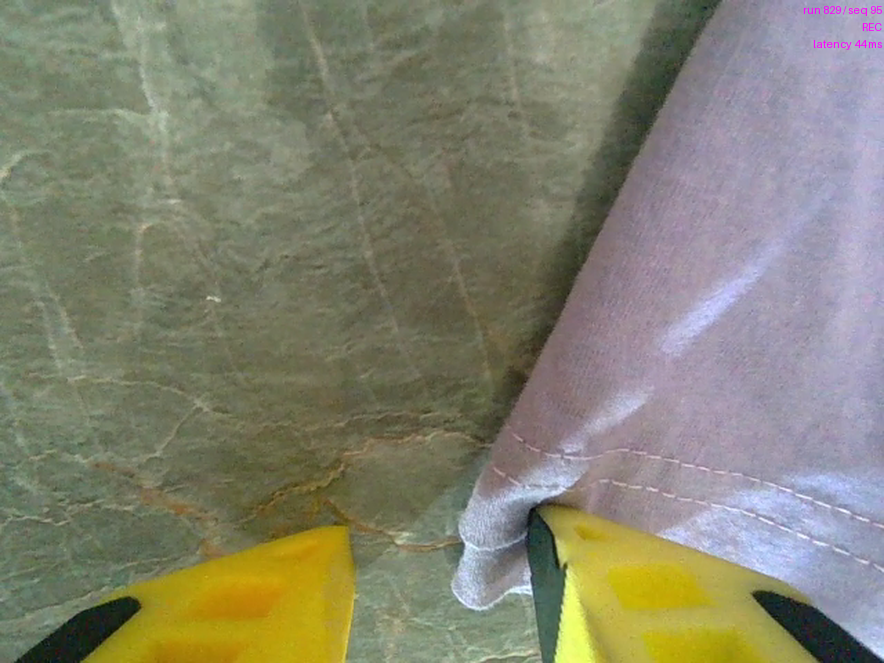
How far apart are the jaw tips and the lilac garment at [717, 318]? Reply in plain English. The gap from the gripper tips to the lilac garment at [717, 318] is around 57 mm.
